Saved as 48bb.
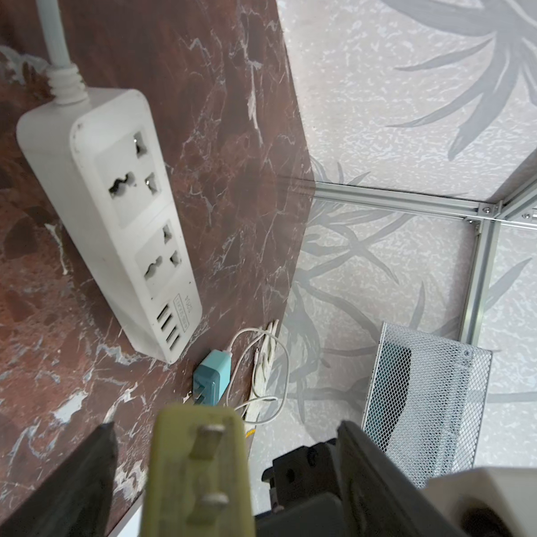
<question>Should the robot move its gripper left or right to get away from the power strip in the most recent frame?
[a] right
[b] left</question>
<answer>[a] right</answer>
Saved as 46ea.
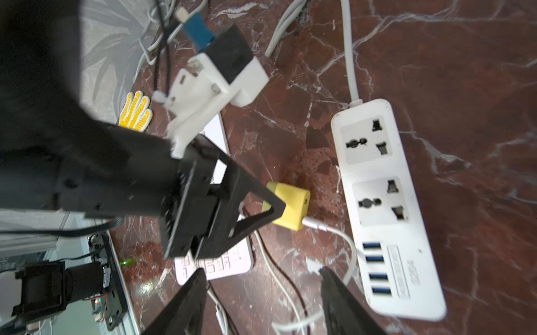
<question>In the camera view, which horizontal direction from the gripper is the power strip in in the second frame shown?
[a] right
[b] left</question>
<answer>[a] right</answer>
